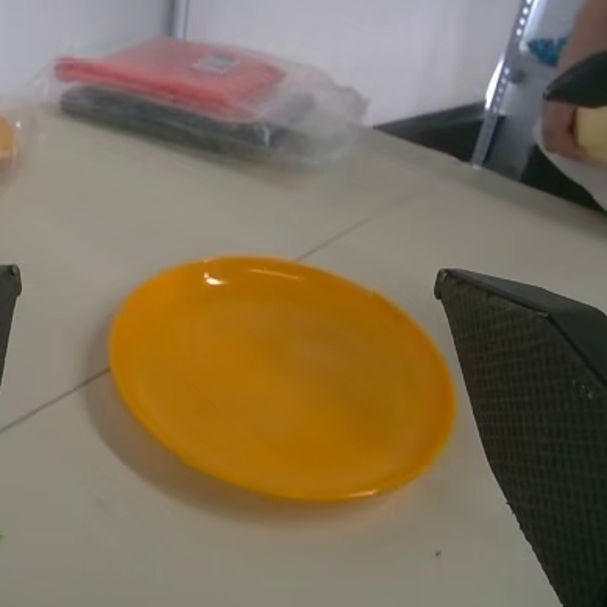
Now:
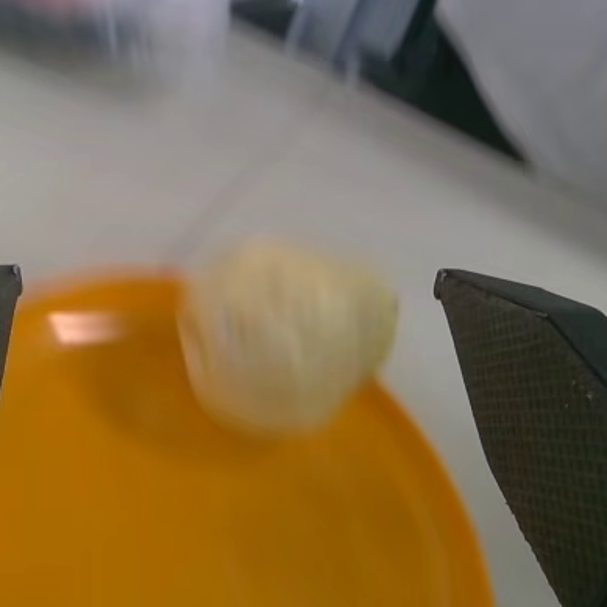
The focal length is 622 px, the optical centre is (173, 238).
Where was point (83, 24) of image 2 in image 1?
[247, 130]
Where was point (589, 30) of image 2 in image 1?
out of view
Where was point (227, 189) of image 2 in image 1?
[346, 237]
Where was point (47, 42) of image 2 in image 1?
[223, 144]
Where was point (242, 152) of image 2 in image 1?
[365, 214]
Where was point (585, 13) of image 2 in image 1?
out of view
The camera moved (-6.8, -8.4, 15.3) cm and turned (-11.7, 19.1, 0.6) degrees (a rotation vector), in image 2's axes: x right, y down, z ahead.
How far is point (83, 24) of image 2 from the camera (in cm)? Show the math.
Same point in image 1: (247, 130)
Lens distortion: small
With the camera's turn undone = (247, 130) rotated by (11.7, -19.1, -0.6) degrees = (33, -12)
Shift in x = 33 - 83 = -50 px
Pixels from centre = 33 - 173 = -140 px
Depth = (focal length * move right - pixels from centre * move ahead) / shift = (622 * (-6.8) - (-140) * 15.3) / (-50) = (-4229.6 - (-2142)) / (-50) = -2087.6 / (-50) = 41.8 cm
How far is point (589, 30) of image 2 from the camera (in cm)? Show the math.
Same point in image 1: out of view, so can't triangulate
Estimated depth: about 51.8 cm
